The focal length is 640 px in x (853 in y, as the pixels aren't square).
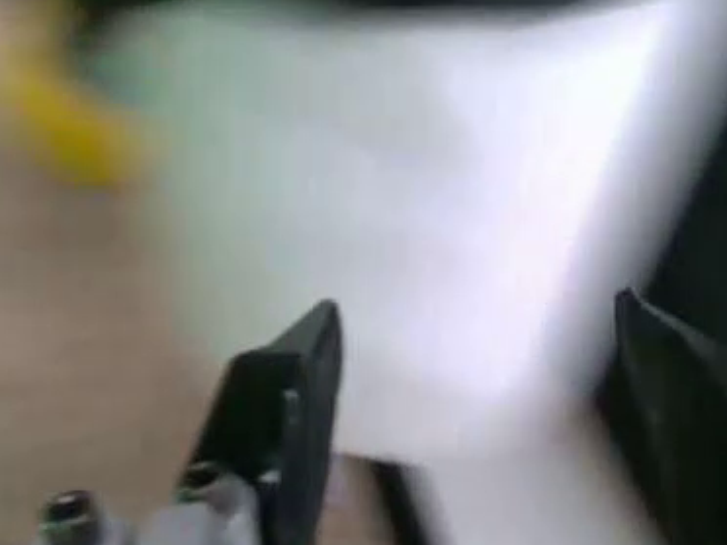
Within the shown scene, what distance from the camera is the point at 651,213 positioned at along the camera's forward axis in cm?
36.5

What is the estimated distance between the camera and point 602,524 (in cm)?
40.8

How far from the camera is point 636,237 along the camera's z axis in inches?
14.58

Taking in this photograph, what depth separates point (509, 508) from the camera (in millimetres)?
463

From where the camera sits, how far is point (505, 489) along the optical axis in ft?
1.533

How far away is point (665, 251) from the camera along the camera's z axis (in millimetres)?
357

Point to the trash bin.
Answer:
(442,237)

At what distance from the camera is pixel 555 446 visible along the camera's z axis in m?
0.439
